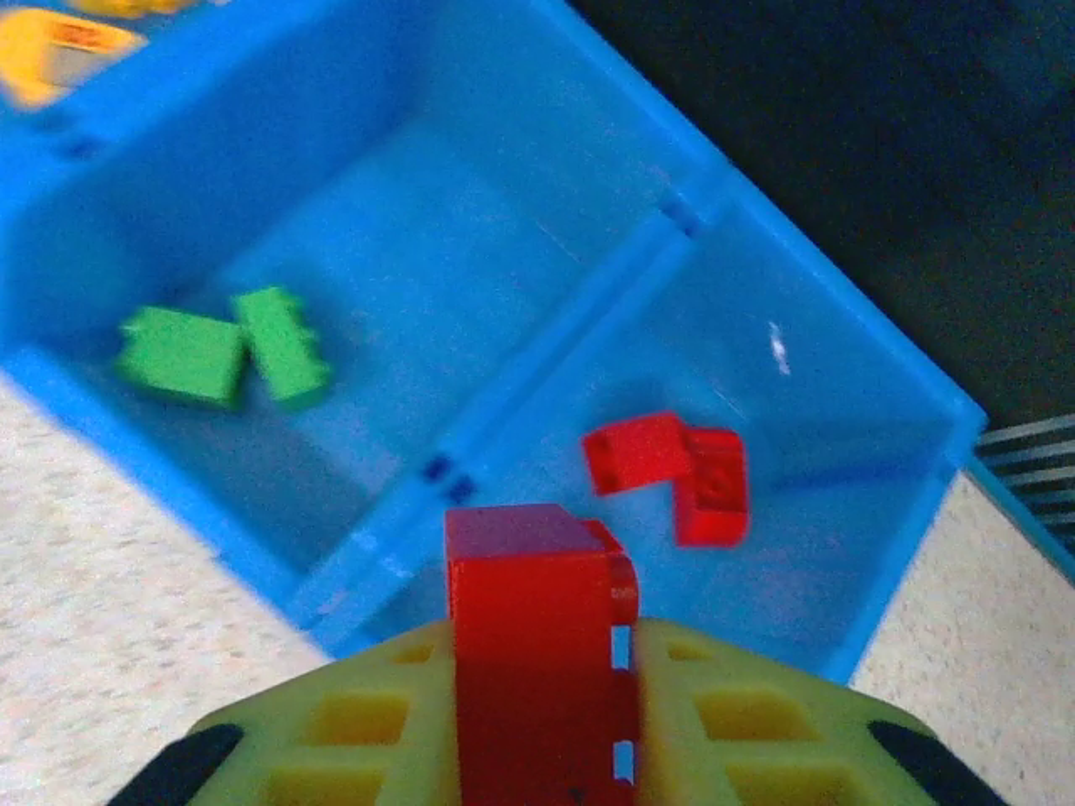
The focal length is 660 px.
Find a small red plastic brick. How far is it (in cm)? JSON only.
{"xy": [640, 452], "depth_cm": 30.9}
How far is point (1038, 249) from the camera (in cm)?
31.5
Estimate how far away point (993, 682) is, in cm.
38.1
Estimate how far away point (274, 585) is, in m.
0.229
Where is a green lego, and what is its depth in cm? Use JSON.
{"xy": [293, 370], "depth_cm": 26.9}
